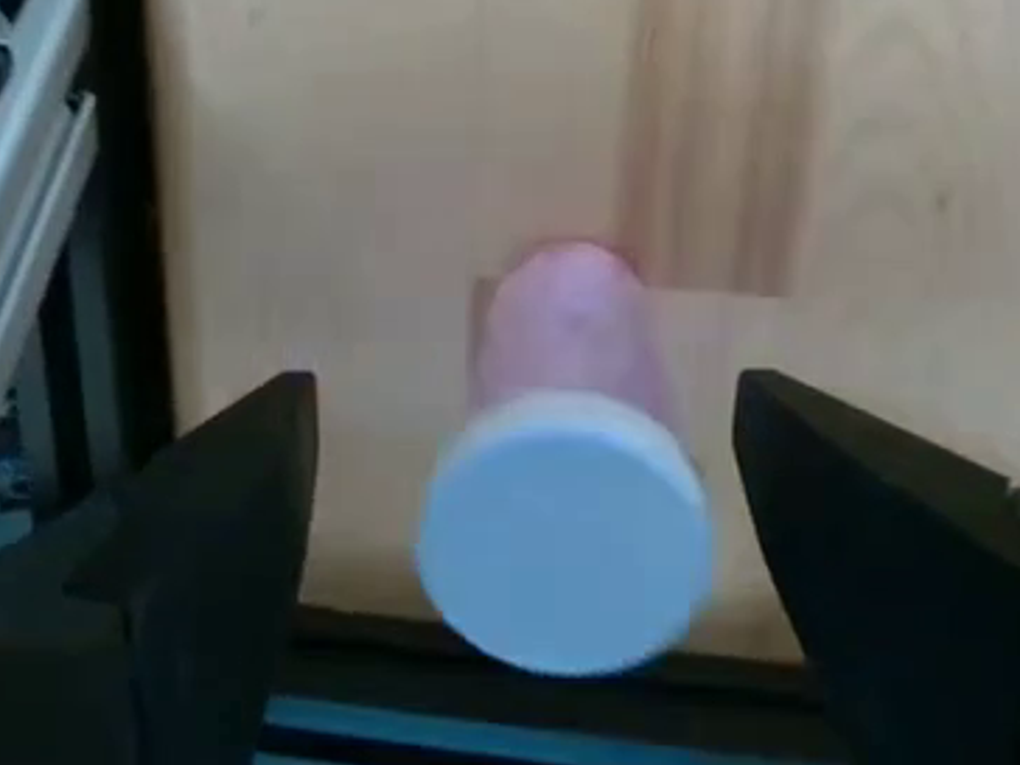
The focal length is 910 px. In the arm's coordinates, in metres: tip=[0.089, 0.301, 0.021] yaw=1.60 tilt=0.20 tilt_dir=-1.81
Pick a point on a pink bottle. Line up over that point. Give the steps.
Pink bottle: at (564, 494)
Going straight down, the gripper lands at: (551, 409)
Offset right in the image ≈ 0.004 m
Offset up in the image ≈ 0.010 m (as if seen from straight overhead; perspective puts the point's pixel below the landing spot)
Image right, in the arm's axes = (cos(yaw), sin(yaw)) = (cos(1.60), sin(1.60)) = (-0.029, 1.000)
Image up, in the arm's axes = (-sin(yaw), cos(yaw)) = (-1.000, -0.029)
Move = offset right * image right + offset up * image up = 0.004 * (-0.029, 1.000) + 0.010 * (-1.000, -0.029) = (-0.010, 0.004) m
Target = tip + move = (0.089, 0.301) + (-0.010, 0.004) = (0.079, 0.305) m
Distance to move = sqrt((-0.010)^2 + 0.004^2) = 0.011 m
Lined up already (within 0.02 m)? 0.011 < 0.02, so yes
